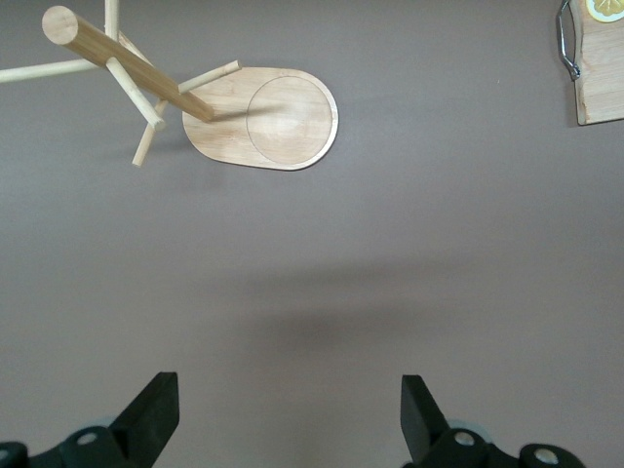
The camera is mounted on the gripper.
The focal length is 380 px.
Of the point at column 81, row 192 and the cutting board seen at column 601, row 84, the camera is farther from the point at column 81, row 192.
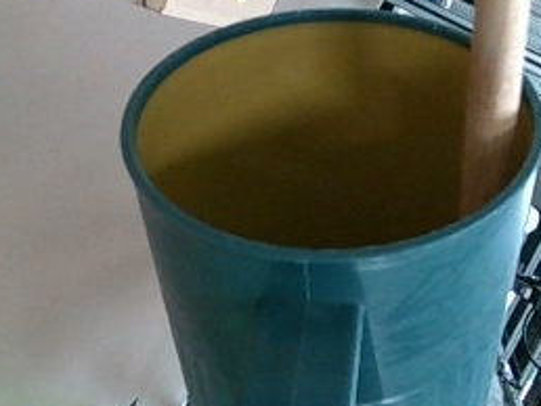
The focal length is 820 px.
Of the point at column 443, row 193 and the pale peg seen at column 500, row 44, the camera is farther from the point at column 443, row 193.
